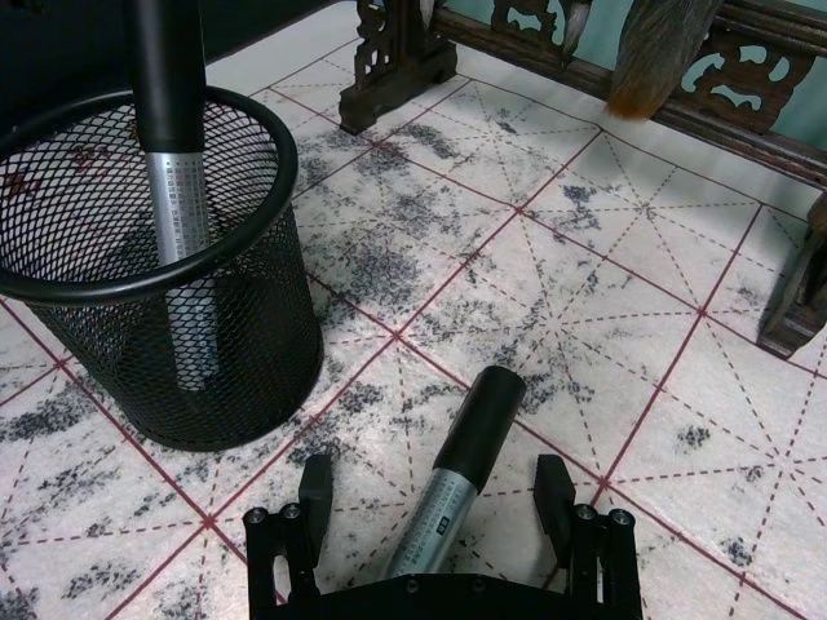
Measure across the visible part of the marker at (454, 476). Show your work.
Physical size ~ 1.8 cm
Edges: (433, 467), (482, 490)
Apparent size = sqrt((482 - 433)**2 + (490 - 467)**2) = 54 px
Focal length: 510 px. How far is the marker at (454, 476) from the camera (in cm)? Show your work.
Distance = focal length * physical size / apparent size = 510 * 1.8 / 54 = 17.0 cm
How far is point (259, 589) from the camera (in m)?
0.12
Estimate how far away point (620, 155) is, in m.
0.30
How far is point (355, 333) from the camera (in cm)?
22.1
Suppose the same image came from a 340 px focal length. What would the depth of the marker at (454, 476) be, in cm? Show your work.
Distance = focal length * physical size / apparent size = 340 * 1.8 / 54 = 11.3 cm
